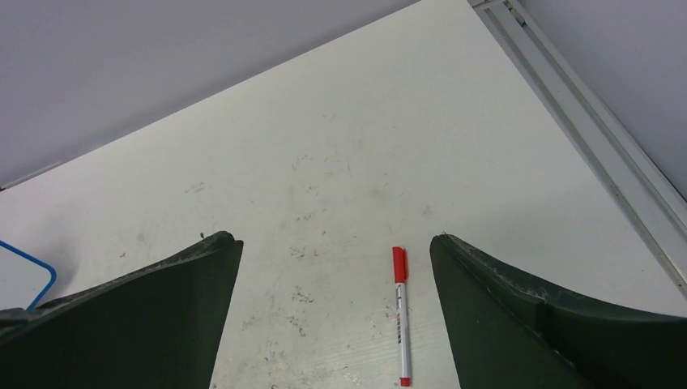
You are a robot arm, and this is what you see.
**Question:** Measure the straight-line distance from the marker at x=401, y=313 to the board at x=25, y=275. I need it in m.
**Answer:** ~0.572 m

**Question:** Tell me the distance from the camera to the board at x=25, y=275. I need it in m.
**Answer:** ~0.534 m

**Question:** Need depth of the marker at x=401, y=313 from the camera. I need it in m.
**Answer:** ~0.372 m

